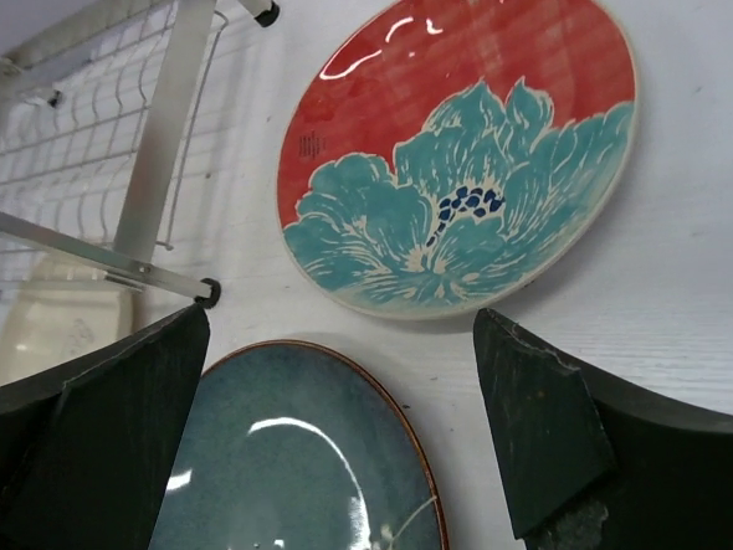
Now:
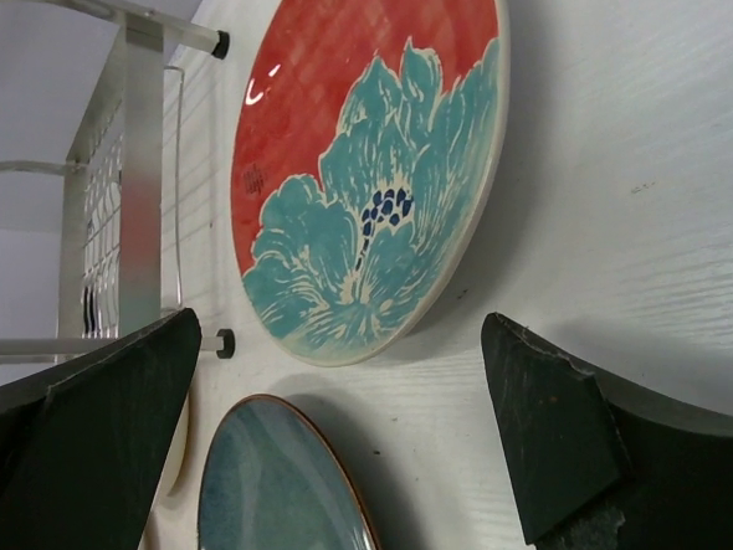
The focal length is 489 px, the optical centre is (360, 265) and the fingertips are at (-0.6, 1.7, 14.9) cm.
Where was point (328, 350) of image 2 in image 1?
[397, 306]
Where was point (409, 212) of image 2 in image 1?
[499, 209]
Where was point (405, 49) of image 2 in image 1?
[516, 84]
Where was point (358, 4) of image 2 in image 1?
[472, 35]
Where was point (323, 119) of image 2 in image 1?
[407, 115]
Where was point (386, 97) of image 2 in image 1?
[487, 115]
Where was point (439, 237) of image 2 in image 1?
[539, 232]
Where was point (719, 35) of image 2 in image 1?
out of view
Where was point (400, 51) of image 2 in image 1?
[510, 84]
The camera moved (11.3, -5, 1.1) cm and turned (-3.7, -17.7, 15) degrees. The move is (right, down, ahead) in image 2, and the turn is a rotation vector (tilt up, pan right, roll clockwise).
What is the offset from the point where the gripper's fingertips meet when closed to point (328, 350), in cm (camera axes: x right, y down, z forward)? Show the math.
Match in image 1: (397, 306)
Lens distortion: small
Corrected for the turn = (397, 306) rotated by (3.7, 17.7, -15) degrees = (562, 244)
Disparity in x = 562 - 328 = 234 px
Pixels from centre = 562 - 360 = 202 px
Depth = (focal length * move right - pixels from centre * move ahead) / disparity = (489 * 11.3 - 202 * 1.1) / 234 = (5525.7 - 222.2) / 234 = 5303.5 / 234 = 22.7 cm
Right of the camera = (x - centre x) * depth / focal length = (328 - 360) * 22.7 / 489 = -1.5 cm
Down from the camera = (y - centre y) * depth / focal length = (350 - 265) * 22.7 / 489 = 3.9 cm
From the fingertips = (right, down, depth) - fingertips = (-1.5, 3.9, 22.7) - (-0.6, 1.7, 14.9) = (-0.9, 2.2, 7.8) cm
Is that point where the fingertips would close? no
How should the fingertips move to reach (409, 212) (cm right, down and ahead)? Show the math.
Match in image 1: (499, 209)
Lens distortion: small
Corrected for the turn = (499, 209) rotated by (3.7, 17.7, -15) degrees = (657, 104)
Disparity in x = 657 - 409 = 248 px
Pixels from centre = 657 - 360 = 297 px
Depth = (focal length * move right - pixels from centre * move ahead) / disparity = (489 * 11.3 - 297 * 1.1) / 248 = (5525.7 - 326.7) / 248 = 5199 / 248 = 21.0 cm
Right of the camera = (x - centre x) * depth / focal length = (409 - 360) * 21.0 / 489 = 2.1 cm
Down from the camera = (y - centre y) * depth / focal length = (212 - 265) * 21.0 / 489 = -2.3 cm
From the fingertips = (right, down, depth) - fingertips = (2.1, -2.3, 21.0) - (-0.6, 1.7, 14.9) = (2.7, -4.0, 6.1) cm
Is that point where the fingertips would close? no
